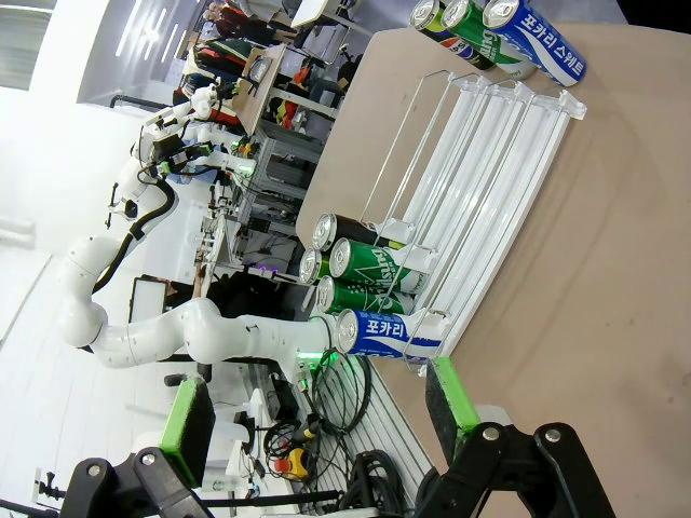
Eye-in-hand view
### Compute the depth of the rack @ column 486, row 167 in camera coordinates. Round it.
About 48 cm from the camera.

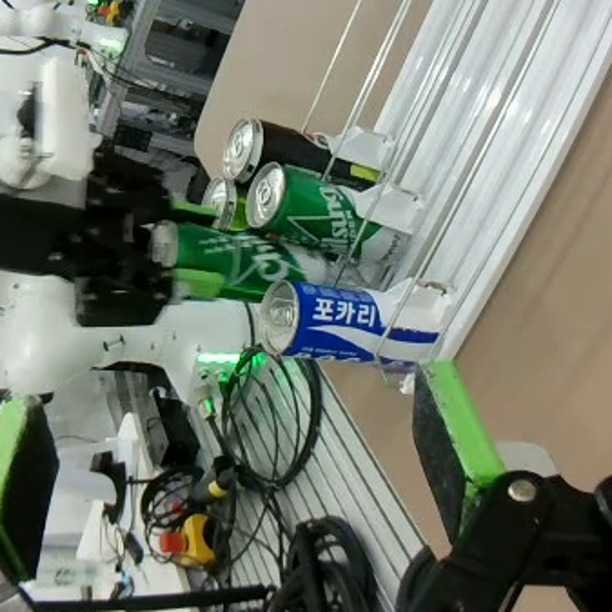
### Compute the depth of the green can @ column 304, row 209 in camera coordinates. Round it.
About 49 cm from the camera.

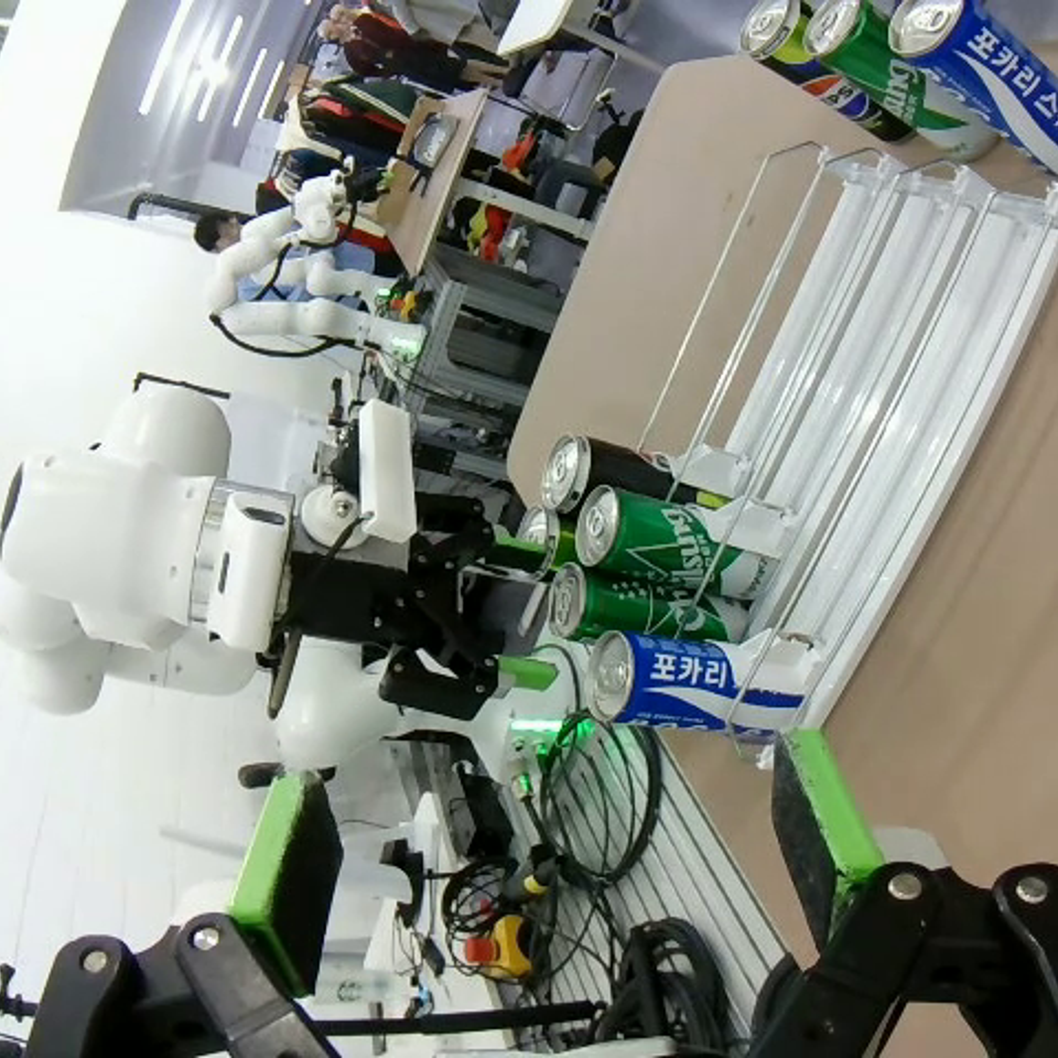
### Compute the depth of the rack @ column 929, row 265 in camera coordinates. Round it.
About 47 cm from the camera.

